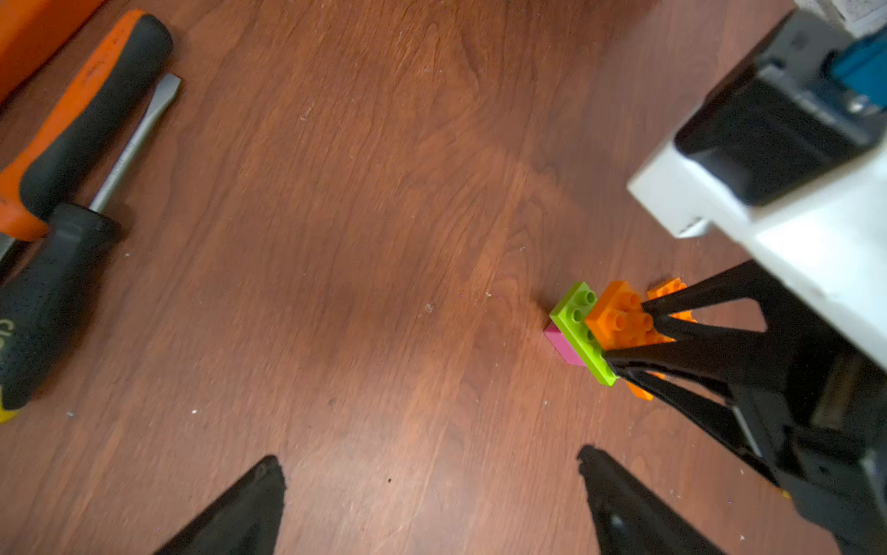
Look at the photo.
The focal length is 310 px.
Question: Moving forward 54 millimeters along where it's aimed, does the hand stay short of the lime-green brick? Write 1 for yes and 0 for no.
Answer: 1

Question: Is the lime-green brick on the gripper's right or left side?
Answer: right

